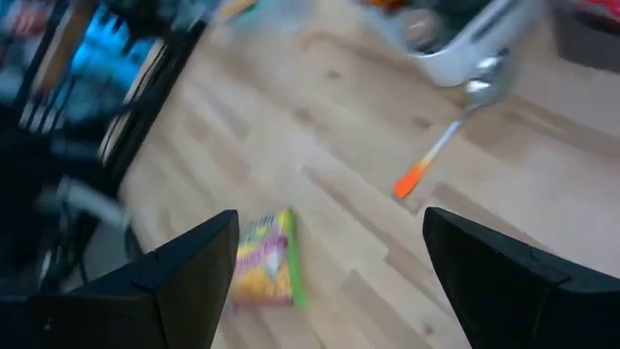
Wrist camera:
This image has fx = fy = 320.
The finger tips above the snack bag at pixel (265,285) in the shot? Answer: Yep.
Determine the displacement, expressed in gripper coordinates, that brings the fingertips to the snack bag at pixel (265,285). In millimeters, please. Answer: In the end effector's own frame, reaching the snack bag at pixel (265,285) takes a move of 58 mm to the left, 182 mm down and 185 mm forward.
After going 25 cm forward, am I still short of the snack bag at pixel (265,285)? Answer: Nope
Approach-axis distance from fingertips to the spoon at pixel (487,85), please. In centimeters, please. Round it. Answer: The spoon at pixel (487,85) is 21 cm ahead.
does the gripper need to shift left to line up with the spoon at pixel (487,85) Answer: Nope
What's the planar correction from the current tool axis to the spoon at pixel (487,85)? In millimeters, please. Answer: The sideways and vertical offset from the gripper's axis to the spoon at pixel (487,85) is 156 mm to the right and 29 mm up.
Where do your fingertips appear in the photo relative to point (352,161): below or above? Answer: The fingertips appear below point (352,161) in the photo.
